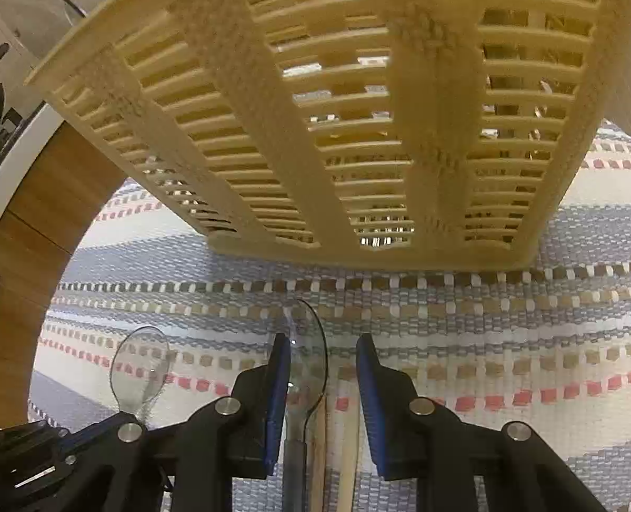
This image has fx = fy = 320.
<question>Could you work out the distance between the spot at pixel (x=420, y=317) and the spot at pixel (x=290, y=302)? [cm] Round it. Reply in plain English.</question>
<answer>Around 6 centimetres, point to point.</answer>
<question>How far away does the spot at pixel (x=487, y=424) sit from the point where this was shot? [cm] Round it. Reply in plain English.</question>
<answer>The spot at pixel (x=487, y=424) sits about 11 centimetres away.</answer>
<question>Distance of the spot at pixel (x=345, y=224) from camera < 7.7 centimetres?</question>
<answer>No</answer>
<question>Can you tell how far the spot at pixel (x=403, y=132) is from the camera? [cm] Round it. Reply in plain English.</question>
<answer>Somewhere near 8 centimetres.</answer>
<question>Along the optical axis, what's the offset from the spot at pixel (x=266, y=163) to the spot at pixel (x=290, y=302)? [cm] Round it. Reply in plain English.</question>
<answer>by 6 centimetres</answer>
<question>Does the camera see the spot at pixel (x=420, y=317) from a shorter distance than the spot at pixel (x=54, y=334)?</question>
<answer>Yes</answer>
